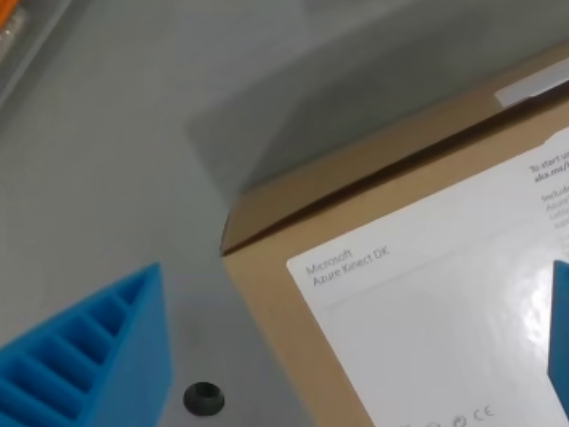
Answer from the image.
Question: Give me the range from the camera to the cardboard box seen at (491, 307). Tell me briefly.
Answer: Estimated at 336 mm.

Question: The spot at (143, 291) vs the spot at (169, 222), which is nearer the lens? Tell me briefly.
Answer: Pretty sure it's the spot at (143, 291).

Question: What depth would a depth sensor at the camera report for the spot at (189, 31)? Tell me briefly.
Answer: That's 371 mm.

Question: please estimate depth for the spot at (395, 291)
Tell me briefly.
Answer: It's 336 mm away.

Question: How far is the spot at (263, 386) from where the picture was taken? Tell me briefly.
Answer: About 424 mm from the camera.

